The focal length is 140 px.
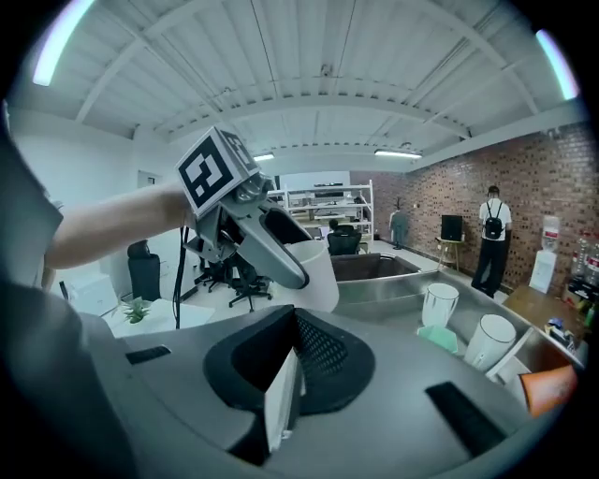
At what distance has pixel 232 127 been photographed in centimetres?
193.2

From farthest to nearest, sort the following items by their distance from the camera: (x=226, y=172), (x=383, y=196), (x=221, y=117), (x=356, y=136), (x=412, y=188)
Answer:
(x=383, y=196) → (x=412, y=188) → (x=356, y=136) → (x=221, y=117) → (x=226, y=172)

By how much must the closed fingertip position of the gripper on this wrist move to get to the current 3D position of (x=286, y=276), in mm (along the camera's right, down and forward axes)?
(-2, -16, 24)

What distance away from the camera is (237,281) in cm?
174.3

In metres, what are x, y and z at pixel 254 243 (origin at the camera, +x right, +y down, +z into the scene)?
(-0.040, 0.006, 0.131)

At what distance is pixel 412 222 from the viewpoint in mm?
3416

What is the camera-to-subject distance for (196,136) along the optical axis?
6.087 ft

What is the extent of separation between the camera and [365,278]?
662 mm

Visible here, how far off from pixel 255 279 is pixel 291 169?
9.449ft

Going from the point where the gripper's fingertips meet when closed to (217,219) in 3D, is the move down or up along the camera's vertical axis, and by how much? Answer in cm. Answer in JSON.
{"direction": "up", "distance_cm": 7.1}

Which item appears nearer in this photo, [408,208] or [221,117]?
[221,117]

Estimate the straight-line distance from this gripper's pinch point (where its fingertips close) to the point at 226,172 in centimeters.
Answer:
12.4

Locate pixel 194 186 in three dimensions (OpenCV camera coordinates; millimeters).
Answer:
(-103, -51, 121)

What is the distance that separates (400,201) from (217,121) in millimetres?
5047

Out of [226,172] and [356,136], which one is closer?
[226,172]

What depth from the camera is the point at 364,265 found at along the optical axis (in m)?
0.652

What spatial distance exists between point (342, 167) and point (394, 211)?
2508 millimetres

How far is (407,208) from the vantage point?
11.611 ft

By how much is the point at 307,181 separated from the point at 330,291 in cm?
487.1

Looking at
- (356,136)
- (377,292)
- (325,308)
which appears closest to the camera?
(325,308)

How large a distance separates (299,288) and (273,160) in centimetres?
389.4

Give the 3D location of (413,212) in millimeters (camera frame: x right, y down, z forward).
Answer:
(3368, -702, 3339)

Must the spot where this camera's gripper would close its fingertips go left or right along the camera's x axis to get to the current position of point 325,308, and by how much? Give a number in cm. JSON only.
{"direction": "right", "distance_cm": 4.3}

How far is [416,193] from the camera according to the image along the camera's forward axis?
3.122m

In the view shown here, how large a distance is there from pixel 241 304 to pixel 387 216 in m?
5.292

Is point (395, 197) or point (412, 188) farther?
point (395, 197)

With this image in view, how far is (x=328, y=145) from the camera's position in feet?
9.447
